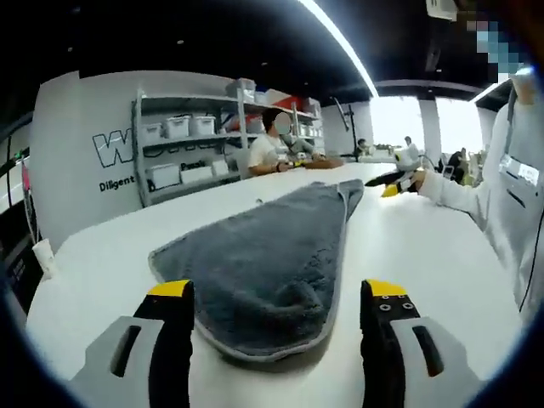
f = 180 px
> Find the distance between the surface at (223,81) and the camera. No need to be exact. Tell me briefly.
From where the picture was taken, the surface at (223,81) is about 279 cm away.
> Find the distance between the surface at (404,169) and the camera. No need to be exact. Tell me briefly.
From where the picture was taken, the surface at (404,169) is about 42 cm away.
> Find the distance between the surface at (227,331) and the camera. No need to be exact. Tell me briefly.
From where the picture was taken, the surface at (227,331) is about 13 cm away.
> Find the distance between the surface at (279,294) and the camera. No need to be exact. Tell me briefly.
From where the picture was taken, the surface at (279,294) is about 17 cm away.
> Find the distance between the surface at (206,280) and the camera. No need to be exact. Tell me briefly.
From where the picture was taken, the surface at (206,280) is about 20 cm away.
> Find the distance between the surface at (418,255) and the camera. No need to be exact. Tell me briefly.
From where the picture was taken, the surface at (418,255) is about 20 cm away.
